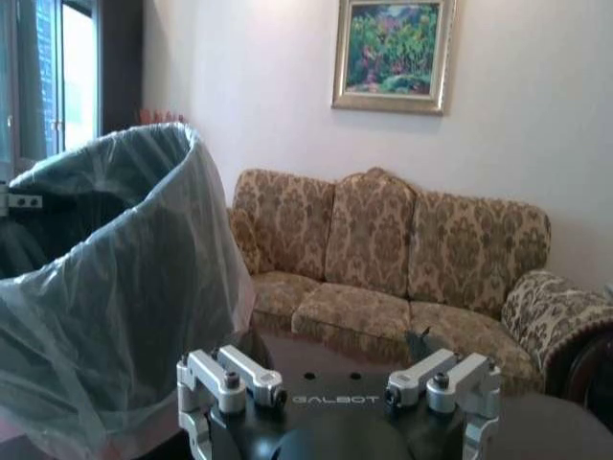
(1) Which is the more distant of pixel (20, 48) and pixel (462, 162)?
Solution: pixel (20, 48)
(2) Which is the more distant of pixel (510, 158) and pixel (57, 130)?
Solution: pixel (57, 130)
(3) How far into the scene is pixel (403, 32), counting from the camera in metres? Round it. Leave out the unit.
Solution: 2.2
